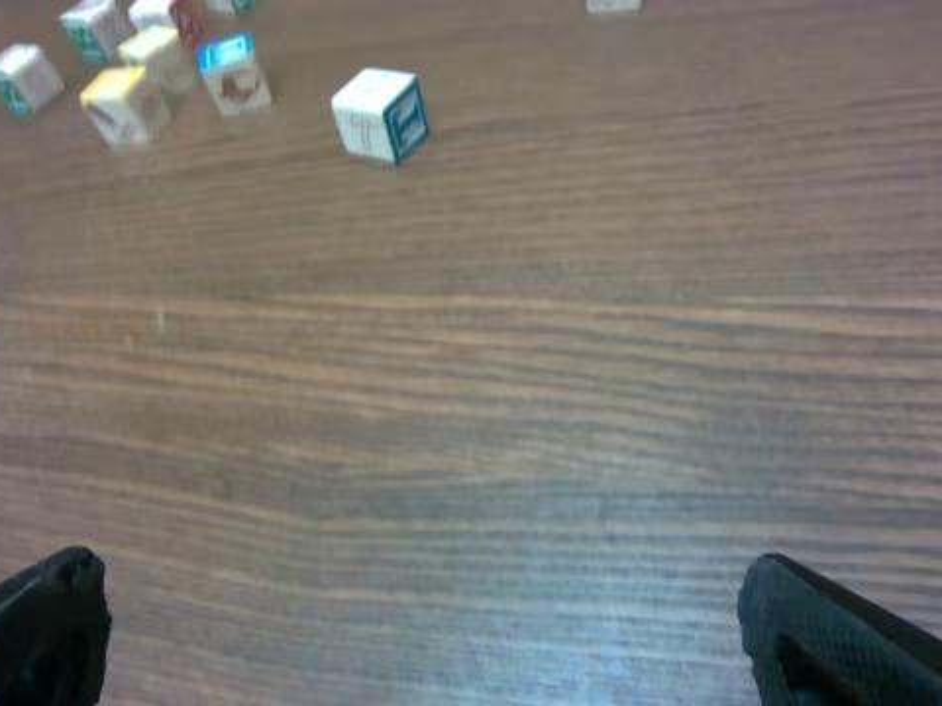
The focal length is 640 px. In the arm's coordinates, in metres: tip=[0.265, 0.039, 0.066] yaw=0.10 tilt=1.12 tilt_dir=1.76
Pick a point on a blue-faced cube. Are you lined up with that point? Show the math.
Blue-faced cube: pixel (379, 106)
Going straight down, the gripper lands at: (492, 691)
Offset right in the picture ≈ -0.037 m
Offset up in the picture ≈ 0.229 m
Picture right, in the arm's axes = (cos(yaw), sin(yaw)) = (cos(0.10), sin(0.10)) = (0.995, 0.100)
Picture up, in the arm's axes = (-sin(yaw), cos(yaw)) = (-0.100, 0.995)
Move = offset right · picture right + offset up · picture up = -0.037 · (0.995, 0.100) + 0.229 · (-0.100, 0.995) = (-0.060, 0.224) m
Goal = tip + move = (0.265, 0.039) + (-0.060, 0.224) = (0.205, 0.263) m
Length of the move = √((-0.060)² + 0.224²) = 0.232 m
Lined up (within 0.02 m)? 0.232 ≥ 0.02, so no
